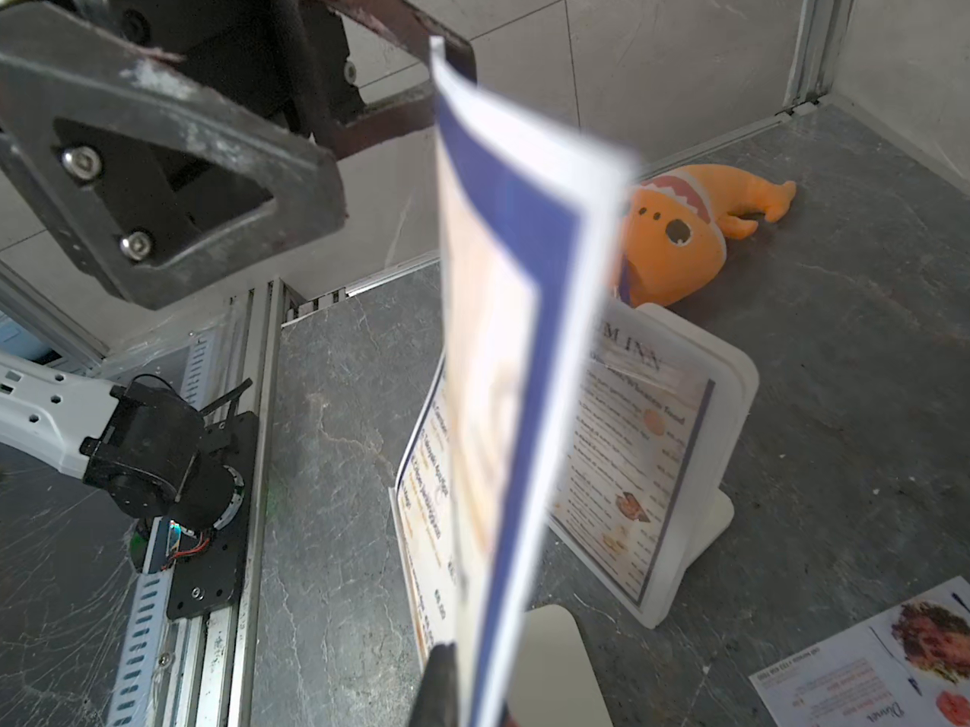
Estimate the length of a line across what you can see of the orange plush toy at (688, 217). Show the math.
Physical span ≈ 9.2 cm
Opposite edges: (653, 178), (725, 259)
Span in pixels = √((725 - 653)² + (259 - 178)²) = 108 px
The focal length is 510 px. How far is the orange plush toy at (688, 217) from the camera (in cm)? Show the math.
Distance = focal length · physical span / span in pixels = 510 · 9.2 / 108 = 43.4 cm
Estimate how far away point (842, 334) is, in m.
0.419
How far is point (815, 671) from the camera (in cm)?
30.6
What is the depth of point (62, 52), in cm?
10.4
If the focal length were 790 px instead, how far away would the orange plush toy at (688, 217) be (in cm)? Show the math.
Distance = focal length · physical span / span in pixels = 790 · 9.2 / 108 = 67.3 cm
